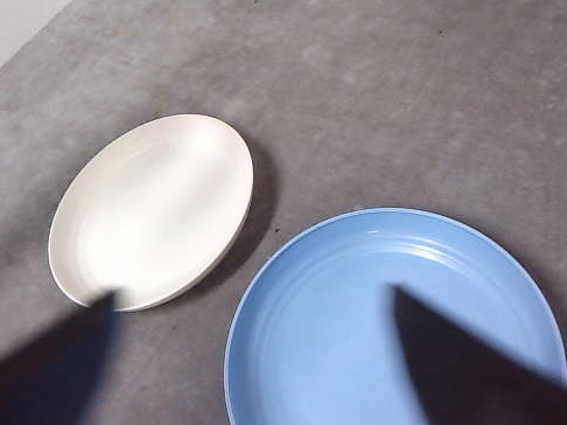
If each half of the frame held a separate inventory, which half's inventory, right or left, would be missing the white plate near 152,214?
right
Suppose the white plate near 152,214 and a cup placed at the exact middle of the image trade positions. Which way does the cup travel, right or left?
left
